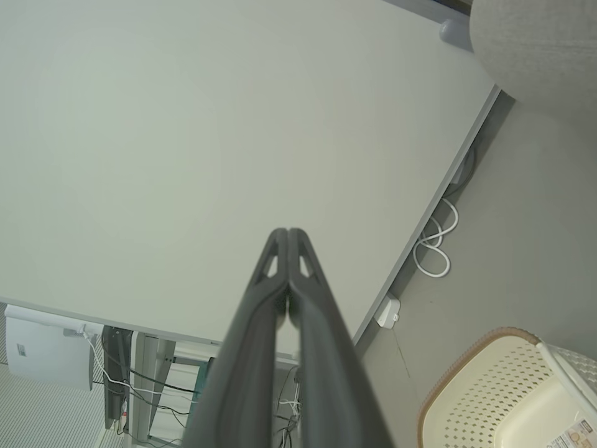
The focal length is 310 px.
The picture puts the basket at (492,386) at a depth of 48 centimeters.
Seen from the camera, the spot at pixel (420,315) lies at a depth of 82 centimeters.
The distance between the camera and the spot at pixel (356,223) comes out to 78 centimeters.
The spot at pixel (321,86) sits 61 centimeters from the camera.
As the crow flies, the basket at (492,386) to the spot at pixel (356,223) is 43 centimeters.
